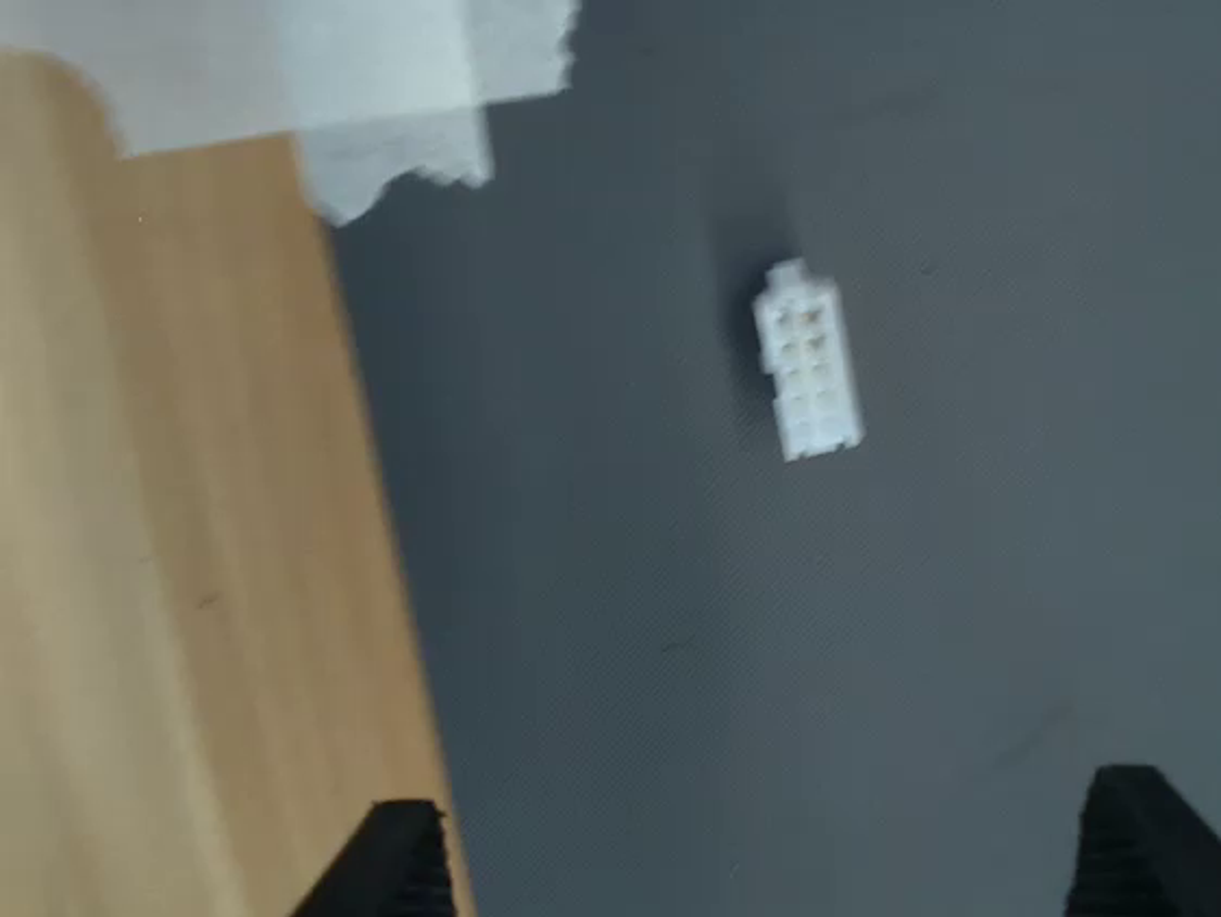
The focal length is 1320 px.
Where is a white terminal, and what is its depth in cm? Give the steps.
Position in the image: (804, 394)
Endpoints: (789, 259), (822, 452)
Size in pixels = √((822 - 789)² + (452 - 259)²) = 196 px
Physical size ≈ 3.3 cm
Distance from the camera = focal length · physical size / size in pixels = 1320 · 3.3 / 196 = 22.2 cm
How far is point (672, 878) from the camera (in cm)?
25.6
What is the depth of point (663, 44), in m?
0.21
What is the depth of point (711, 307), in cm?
22.5
